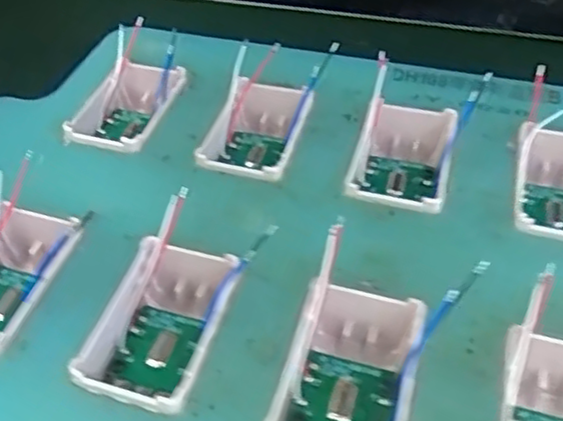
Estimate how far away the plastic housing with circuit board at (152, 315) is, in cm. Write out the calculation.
Edges: (188, 249), (120, 402)
Real span ~ 3.0 cm
Span in pixels = sqrt((188 - 120)**2 + (402 - 249)**2) = 167 px
Focal length ~ 670 px
Depth = focal length * real span / span in pixels = 670 * 3.0 / 167 = 12.0 cm
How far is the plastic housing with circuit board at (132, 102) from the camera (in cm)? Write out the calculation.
Edges: (63, 138), (186, 69)
Real span ~ 3.5 cm
Span in pixels = sqrt((186 - 63)**2 + (138 - 69)**2) = 141 px
Depth = focal length * real span / span in pixels = 670 * 3.5 / 141 = 16.6 cm
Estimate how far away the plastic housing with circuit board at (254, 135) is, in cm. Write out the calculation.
Edges: (272, 84), (235, 176)
Real span ~ 2.3 cm
Span in pixels = sqrt((272 - 235)**2 + (176 - 84)**2) = 99 px
Depth = focal length * real span / span in pixels = 670 * 2.3 / 99 = 15.6 cm
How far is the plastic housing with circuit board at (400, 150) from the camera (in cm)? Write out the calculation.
Edges: (412, 107), (397, 208)
Real span ~ 2.2 cm
Span in pixels = sqrt((412 - 397)**2 + (208 - 107)**2) = 102 px
Depth = focal length * real span / span in pixels = 670 * 2.2 / 102 = 14.5 cm
